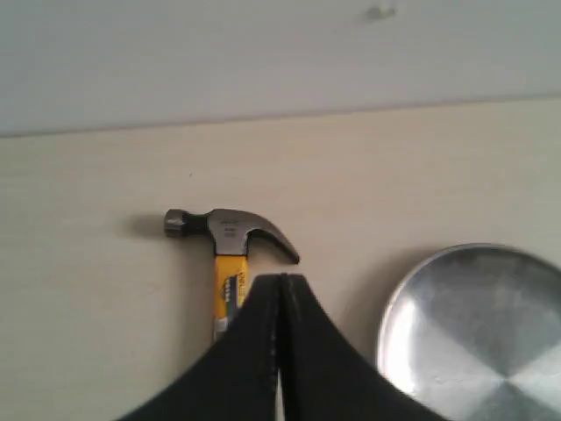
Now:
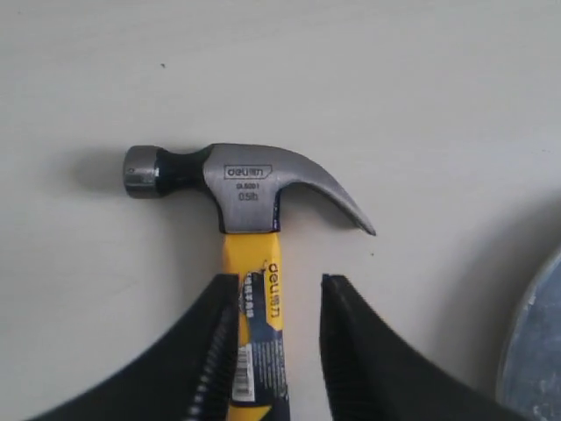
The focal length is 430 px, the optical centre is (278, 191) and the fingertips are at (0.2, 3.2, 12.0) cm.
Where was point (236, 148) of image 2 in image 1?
[226, 211]
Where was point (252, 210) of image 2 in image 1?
[232, 242]
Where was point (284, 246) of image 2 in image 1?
[248, 265]
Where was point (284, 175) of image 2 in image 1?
[251, 225]
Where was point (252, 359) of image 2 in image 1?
[226, 326]
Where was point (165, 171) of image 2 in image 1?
[186, 222]
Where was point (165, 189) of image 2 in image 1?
[185, 233]
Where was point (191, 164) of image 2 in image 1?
[201, 218]
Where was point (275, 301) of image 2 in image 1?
[242, 293]
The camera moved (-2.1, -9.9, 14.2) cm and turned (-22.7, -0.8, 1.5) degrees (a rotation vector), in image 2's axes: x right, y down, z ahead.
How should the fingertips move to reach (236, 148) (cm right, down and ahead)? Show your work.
Match in image 1: (226, 211)
Lens distortion: small
Corrected for the turn = (226, 211) rotated by (22.7, 0.8, -1.5) degrees = (227, 36)
Shift in y = 36 - 148 = -112 px
Pixels from centre = 36 - 191 = -155 px
Depth = (focal length * move down - pixels from centre * move ahead) / shift = (430 * (-9.9) - (-155) * 14.2) / (-112) = (-4257 - (-2201)) / (-112) = -2056 / (-112) = 18.4 cm
Right of the camera = (x - centre x) * depth / focal length = (236 - 278) * 18.4 / 430 = -1.8 cm
Down from the camera = (y - centre y) * depth / focal length = (148 - 191) * 18.4 / 430 = -1.8 cm
Offset = (right, down, depth) - fingertips = (-1.8, -1.8, 18.4) - (0.2, 3.2, 12.0) = (-2.0, -5.0, 6.4) cm
Between the fingers? no
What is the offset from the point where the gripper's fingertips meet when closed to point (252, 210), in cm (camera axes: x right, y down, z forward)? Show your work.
Match in image 1: (232, 242)
Lens distortion: small
Corrected for the turn = (232, 242) rotated by (22.7, 0.8, -1.5) degrees = (236, 69)
Shift in y = 69 - 210 = -141 px
Pixels from centre = 69 - 191 = -122 px
Depth = (focal length * move down - pixels from centre * move ahead) / shift = (430 * (-9.9) - (-122) * 14.2) / (-141) = (-4257 - (-1732.4)) / (-141) = -2524.6 / (-141) = 17.9 cm
Right of the camera = (x - centre x) * depth / focal length = (252 - 278) * 17.9 / 430 = -1.1 cm
Down from the camera = (y - centre y) * depth / focal length = (210 - 191) * 17.9 / 430 = 0.8 cm
Offset = (right, down, depth) - fingertips = (-1.1, 0.8, 17.9) - (0.2, 3.2, 12.0) = (-1.3, -2.4, 5.9) cm
Between the fingers? no
